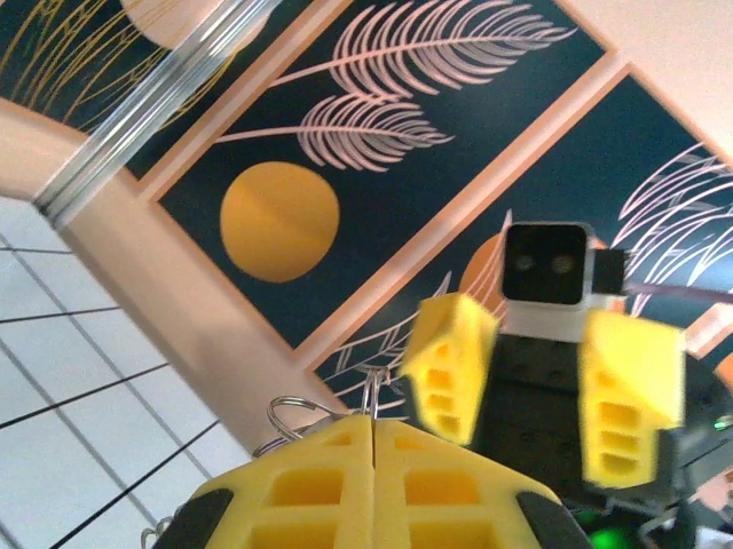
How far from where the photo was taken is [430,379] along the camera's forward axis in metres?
0.17

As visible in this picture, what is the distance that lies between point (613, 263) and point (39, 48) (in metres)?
0.61

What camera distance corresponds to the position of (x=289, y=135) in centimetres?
66.5

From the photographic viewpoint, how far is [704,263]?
61.0 centimetres

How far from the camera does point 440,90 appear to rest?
641 millimetres

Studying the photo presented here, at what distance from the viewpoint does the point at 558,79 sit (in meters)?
0.62

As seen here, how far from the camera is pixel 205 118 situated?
67.7 centimetres

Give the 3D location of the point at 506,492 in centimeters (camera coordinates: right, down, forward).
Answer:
(2.0, 3.0, 6.3)

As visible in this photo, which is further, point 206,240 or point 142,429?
point 206,240

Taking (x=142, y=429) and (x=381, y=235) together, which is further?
(x=381, y=235)

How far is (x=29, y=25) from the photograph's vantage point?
47.1 cm

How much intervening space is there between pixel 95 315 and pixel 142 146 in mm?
282

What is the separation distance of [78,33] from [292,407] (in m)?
0.55

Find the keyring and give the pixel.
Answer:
(369, 398)

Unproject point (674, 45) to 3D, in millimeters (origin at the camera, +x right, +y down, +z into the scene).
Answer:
(419, -315, 608)

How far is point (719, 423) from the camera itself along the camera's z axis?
0.763 feet

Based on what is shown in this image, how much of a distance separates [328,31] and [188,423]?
0.57 meters

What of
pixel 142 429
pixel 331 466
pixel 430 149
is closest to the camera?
pixel 331 466
